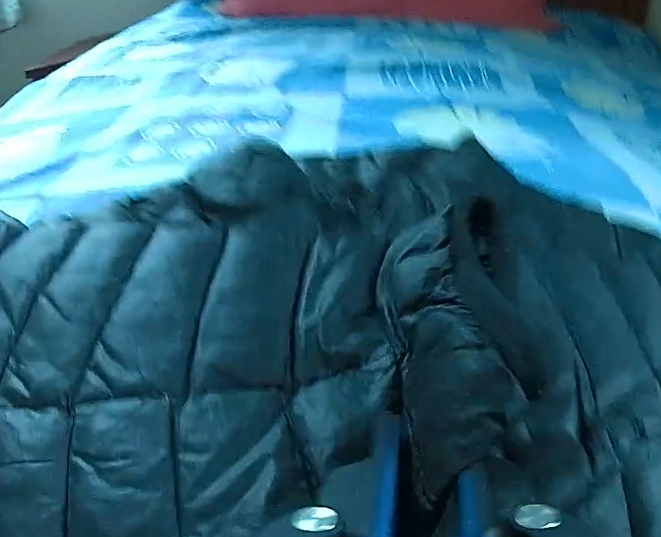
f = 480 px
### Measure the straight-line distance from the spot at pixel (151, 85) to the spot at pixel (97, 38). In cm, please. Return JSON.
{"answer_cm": 122.6}

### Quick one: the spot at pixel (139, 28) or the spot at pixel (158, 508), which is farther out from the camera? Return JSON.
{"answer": "spot at pixel (139, 28)"}

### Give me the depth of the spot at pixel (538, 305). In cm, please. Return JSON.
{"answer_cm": 21.8}

